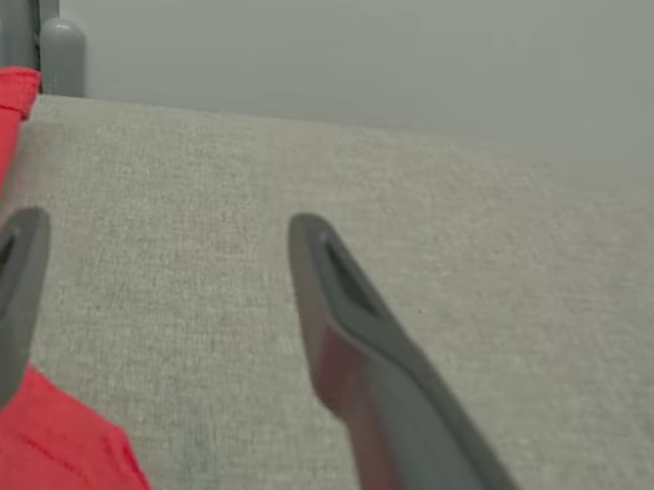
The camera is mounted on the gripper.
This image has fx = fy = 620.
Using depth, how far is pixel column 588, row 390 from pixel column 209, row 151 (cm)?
Approximately 15.6 cm.
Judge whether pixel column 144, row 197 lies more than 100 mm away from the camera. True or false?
True
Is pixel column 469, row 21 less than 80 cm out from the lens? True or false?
True
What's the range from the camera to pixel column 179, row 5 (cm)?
That's 48.1 cm.
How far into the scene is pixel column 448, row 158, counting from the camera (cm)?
Maybe 29.1 cm.
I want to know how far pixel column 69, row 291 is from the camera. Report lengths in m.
I'd say 0.179 m.
